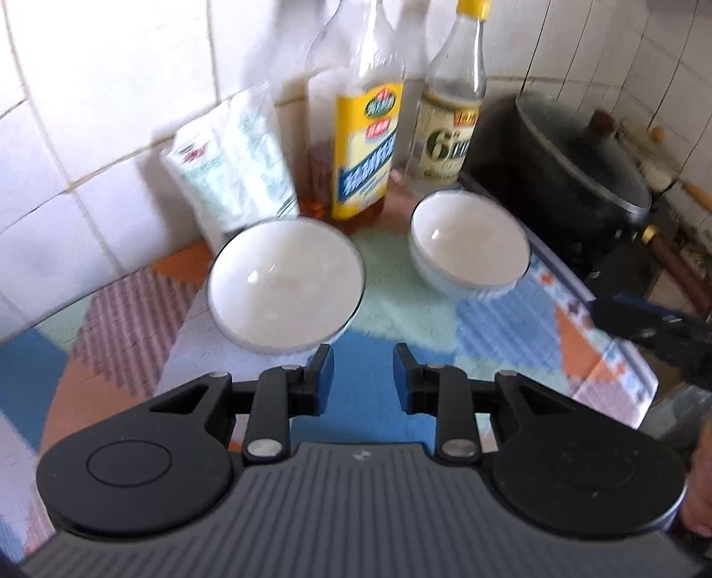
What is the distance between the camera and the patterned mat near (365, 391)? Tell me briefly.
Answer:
About 24.9 cm from the camera.
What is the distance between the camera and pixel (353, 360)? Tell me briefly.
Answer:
About 26.4 cm from the camera.
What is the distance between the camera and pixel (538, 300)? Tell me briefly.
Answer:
About 31.6 cm from the camera.
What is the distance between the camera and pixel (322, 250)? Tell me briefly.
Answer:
About 26.7 cm from the camera.
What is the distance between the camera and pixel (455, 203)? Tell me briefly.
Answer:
About 31.3 cm from the camera.
